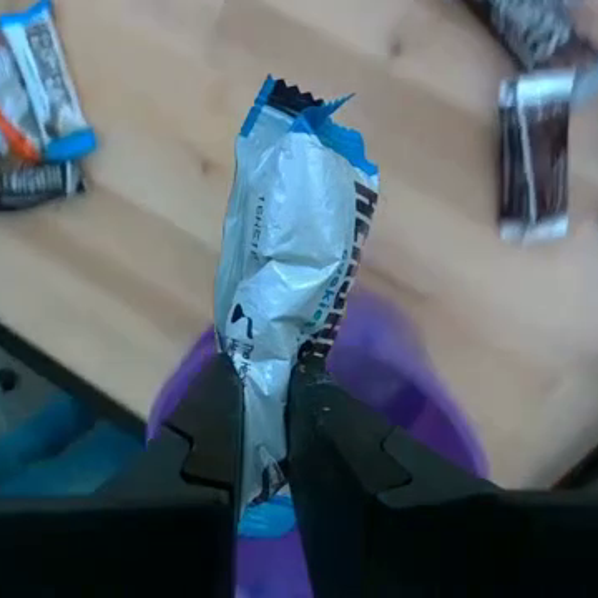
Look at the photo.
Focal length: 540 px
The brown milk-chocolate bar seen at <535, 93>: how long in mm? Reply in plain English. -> Measured along its longest side, the brown milk-chocolate bar seen at <535, 93> is about 79 mm.
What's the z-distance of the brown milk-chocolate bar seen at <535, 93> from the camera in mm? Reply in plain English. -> The z-distance from the camera to the brown milk-chocolate bar seen at <535, 93> is 244 mm.
